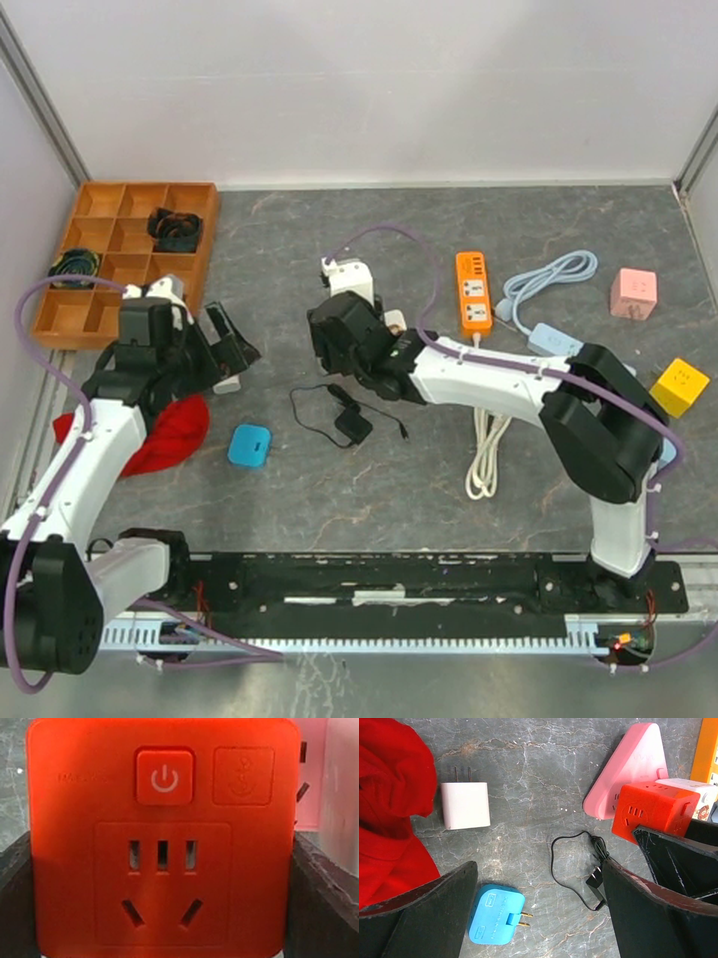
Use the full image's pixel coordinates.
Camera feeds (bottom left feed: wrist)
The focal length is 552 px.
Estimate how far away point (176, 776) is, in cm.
11.7
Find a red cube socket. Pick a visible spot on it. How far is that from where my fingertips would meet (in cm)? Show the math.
Where the fingertips would meet: at (164, 842), depth ≈ 15.0 cm
Red cube socket: at (161, 824), depth ≈ 12.0 cm
Forward = object depth − fingertip depth = 12.0 − 15.0 = -3.0 cm
Right of the fingertips ≈ 0.0 cm
Down from the fingertips ≈ -0.7 cm
Total distance = √(forward² + right² + down²) = √((-3.0)² + 0.0² + (-0.7)²) = 3.1 cm
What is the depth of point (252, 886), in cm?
12.4
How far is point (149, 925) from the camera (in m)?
0.125
